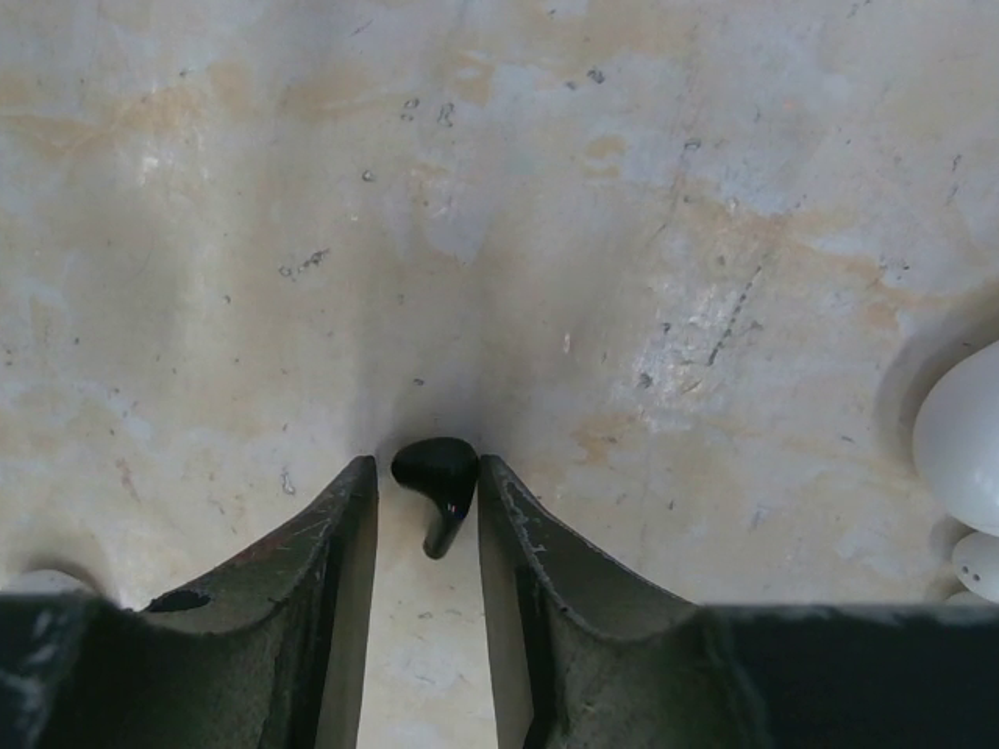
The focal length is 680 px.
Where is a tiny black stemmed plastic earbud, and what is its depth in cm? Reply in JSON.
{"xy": [433, 467], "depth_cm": 14.8}
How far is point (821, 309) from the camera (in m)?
0.135
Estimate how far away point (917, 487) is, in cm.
14.5
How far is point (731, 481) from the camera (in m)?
0.148
